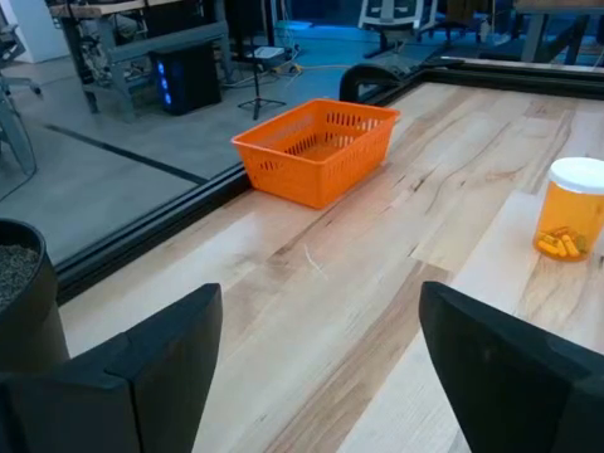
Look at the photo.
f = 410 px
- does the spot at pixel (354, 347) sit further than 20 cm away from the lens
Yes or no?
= Yes.
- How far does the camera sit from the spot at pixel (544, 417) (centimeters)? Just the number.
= 6.2
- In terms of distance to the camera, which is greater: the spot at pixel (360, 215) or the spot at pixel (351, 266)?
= spot at pixel (360, 215)
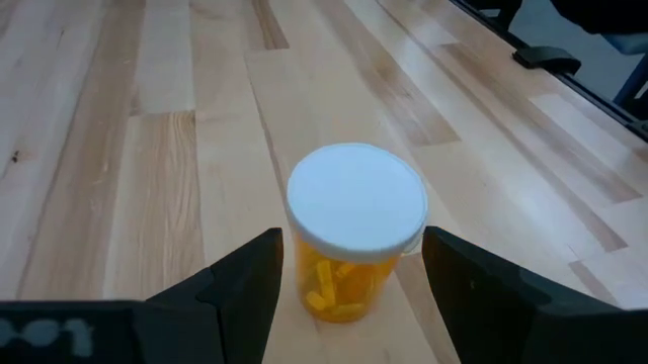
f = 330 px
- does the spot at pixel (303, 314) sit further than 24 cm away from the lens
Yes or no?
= No.
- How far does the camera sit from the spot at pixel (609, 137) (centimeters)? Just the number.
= 24.7
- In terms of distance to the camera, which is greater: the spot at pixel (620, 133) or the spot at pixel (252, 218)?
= spot at pixel (620, 133)
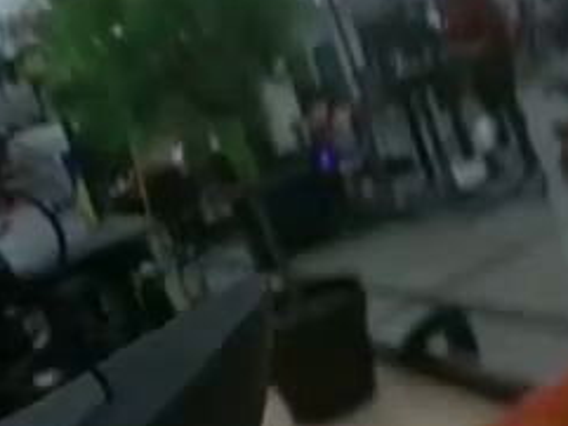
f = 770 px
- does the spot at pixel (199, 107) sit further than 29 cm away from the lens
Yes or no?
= Yes.
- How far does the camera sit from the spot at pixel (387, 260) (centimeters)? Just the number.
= 422.8
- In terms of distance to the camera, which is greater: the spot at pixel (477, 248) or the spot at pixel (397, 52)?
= spot at pixel (397, 52)
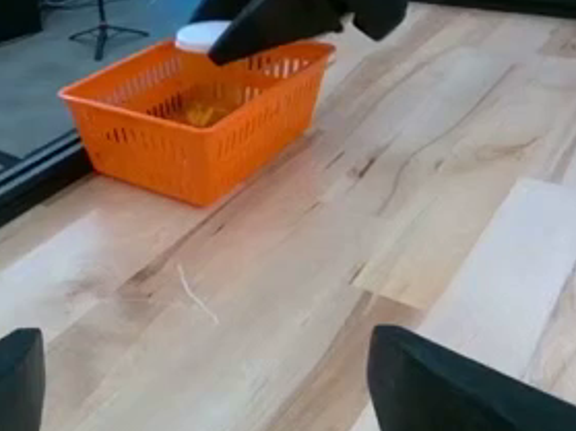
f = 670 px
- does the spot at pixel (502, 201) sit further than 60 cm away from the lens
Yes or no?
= No.
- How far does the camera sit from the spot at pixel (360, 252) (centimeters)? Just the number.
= 35.7
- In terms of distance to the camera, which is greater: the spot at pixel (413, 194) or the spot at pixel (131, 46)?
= spot at pixel (131, 46)
